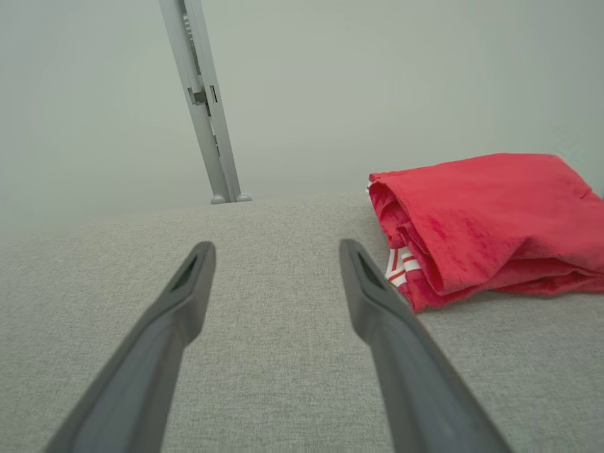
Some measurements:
- Estimate the distance from the camera to the folded garment @ (492, 221).
[A] 252 mm
[B] 138 mm
- [A]
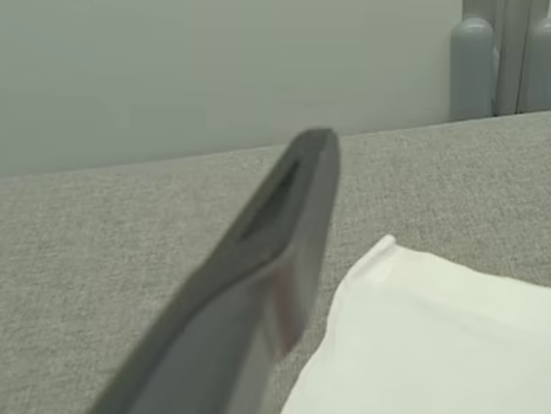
- Estimate the distance from the camera to the surface at (299, 406).
[A] 207 mm
[B] 102 mm
- [A]
